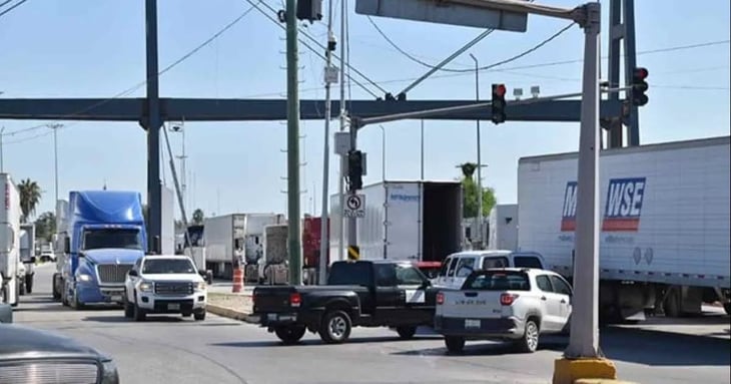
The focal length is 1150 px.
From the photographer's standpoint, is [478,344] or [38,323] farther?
[38,323]

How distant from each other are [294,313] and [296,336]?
2.62 feet

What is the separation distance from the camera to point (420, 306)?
953 inches

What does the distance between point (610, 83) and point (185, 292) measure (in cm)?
1333

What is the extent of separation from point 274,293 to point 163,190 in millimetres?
24281

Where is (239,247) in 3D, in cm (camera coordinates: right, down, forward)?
(-755, 331, 6881)

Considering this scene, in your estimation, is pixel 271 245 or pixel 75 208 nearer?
pixel 75 208

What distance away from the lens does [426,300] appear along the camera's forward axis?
24281 millimetres

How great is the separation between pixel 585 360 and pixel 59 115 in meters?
38.9

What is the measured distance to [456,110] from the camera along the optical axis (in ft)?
100

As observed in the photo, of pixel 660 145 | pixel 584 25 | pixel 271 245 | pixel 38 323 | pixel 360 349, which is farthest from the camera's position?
pixel 271 245

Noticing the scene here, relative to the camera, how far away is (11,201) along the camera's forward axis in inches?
1412

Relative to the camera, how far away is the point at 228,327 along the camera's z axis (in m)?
28.8

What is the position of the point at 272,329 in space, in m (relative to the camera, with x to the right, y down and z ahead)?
(-1.88, 2.78, 23.19)

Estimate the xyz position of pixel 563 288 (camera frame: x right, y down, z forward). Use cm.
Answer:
(389, 189, 2253)

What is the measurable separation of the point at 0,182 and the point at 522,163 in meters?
16.2

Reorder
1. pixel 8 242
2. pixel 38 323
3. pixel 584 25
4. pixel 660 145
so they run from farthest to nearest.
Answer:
pixel 8 242, pixel 38 323, pixel 660 145, pixel 584 25

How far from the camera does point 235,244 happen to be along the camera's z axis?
68875mm

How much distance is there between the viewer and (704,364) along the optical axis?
1844 centimetres

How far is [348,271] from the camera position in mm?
24469

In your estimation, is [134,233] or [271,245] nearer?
[134,233]

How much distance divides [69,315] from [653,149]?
21320 mm

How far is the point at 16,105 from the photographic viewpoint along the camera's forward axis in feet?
153
